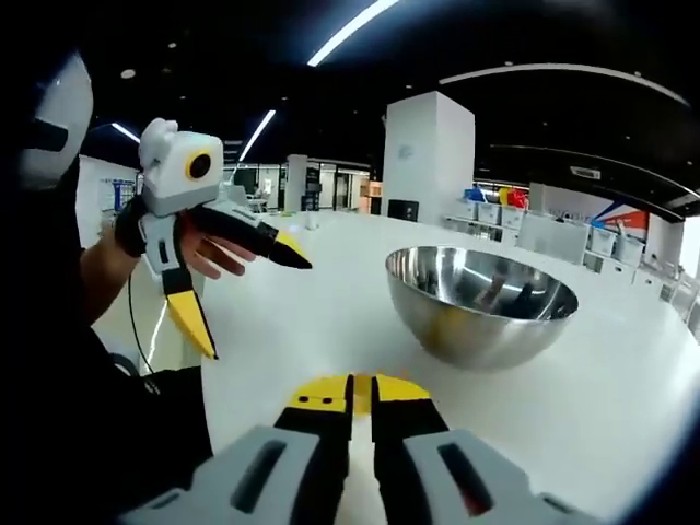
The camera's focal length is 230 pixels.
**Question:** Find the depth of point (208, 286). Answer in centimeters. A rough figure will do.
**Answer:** 34 cm

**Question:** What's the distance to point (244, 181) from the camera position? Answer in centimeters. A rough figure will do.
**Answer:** 556 cm

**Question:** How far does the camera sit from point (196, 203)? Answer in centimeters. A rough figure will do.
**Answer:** 18 cm

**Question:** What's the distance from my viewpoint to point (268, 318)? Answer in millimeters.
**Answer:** 269 mm

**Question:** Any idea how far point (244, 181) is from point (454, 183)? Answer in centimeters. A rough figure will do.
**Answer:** 541 cm

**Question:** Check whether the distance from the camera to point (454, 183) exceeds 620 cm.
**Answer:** no

